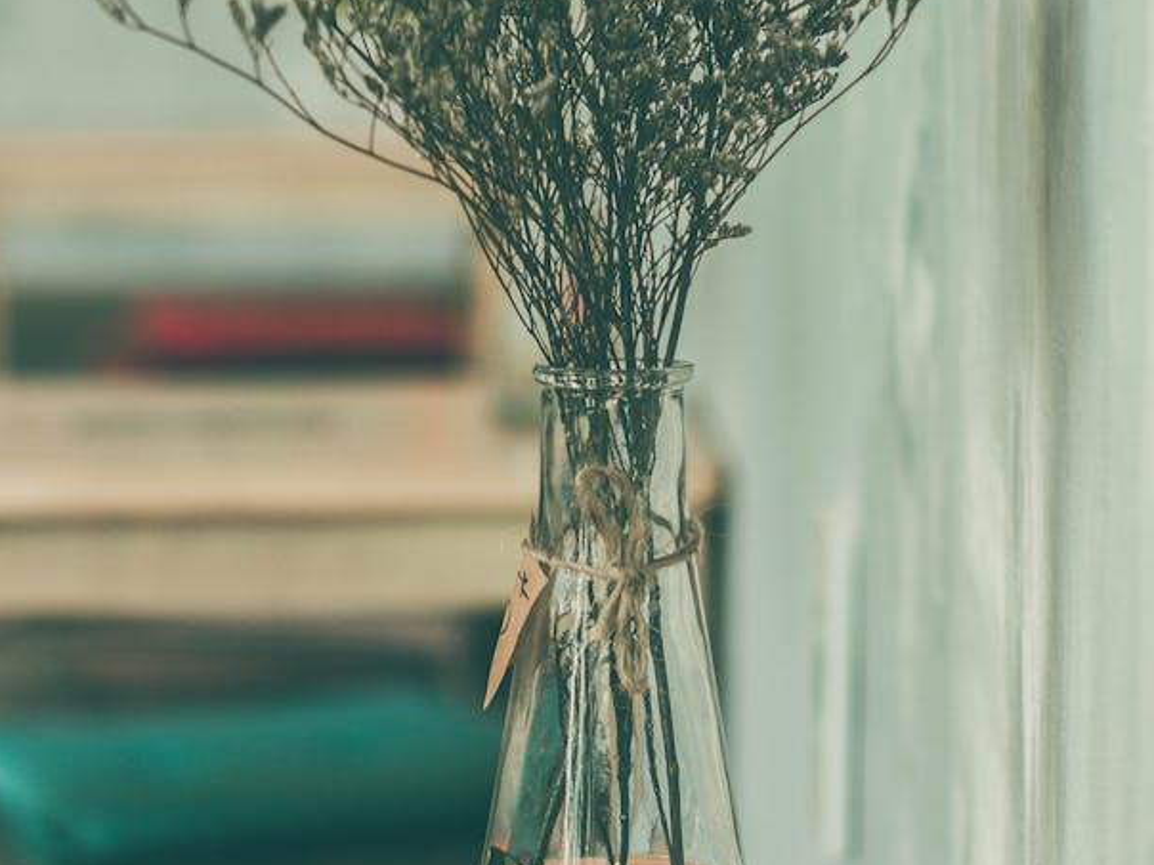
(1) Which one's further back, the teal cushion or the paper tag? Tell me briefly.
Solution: The teal cushion, by depth.
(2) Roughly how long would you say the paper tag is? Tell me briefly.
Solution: It comes to about 4.5 cm.
